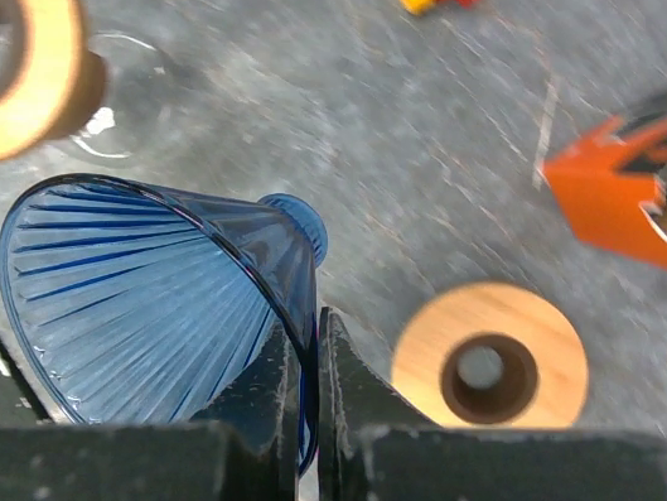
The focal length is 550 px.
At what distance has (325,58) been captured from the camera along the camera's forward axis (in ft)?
1.137

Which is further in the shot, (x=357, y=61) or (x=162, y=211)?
(x=357, y=61)

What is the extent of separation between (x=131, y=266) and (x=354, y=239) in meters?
0.210

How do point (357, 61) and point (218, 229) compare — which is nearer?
point (218, 229)

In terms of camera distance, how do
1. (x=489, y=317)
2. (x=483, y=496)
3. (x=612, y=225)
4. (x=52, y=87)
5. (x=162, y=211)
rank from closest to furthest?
(x=483, y=496) < (x=162, y=211) < (x=52, y=87) < (x=612, y=225) < (x=489, y=317)

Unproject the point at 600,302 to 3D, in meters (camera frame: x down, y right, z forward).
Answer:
(0.034, 0.174, 0.358)

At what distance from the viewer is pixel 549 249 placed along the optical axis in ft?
1.165

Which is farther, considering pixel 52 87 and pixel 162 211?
pixel 52 87

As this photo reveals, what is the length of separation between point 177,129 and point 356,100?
11.8 cm

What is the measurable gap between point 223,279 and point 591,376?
0.289 m

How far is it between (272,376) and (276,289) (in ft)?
0.090

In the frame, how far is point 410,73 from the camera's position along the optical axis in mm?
346

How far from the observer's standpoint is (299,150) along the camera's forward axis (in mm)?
353

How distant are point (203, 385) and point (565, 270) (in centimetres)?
26.9

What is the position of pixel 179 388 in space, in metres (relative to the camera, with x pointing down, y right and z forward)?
(0.043, -0.048, 0.167)

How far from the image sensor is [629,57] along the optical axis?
340 mm

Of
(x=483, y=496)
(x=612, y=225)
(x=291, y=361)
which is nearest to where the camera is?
(x=483, y=496)

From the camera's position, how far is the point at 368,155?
35.2 cm

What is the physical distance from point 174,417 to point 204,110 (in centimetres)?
23.9

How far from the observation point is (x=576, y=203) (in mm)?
317

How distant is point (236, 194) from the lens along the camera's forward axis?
1.174 feet

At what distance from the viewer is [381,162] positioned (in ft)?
1.157

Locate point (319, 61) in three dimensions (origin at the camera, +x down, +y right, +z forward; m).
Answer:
(-0.120, -0.009, 0.347)
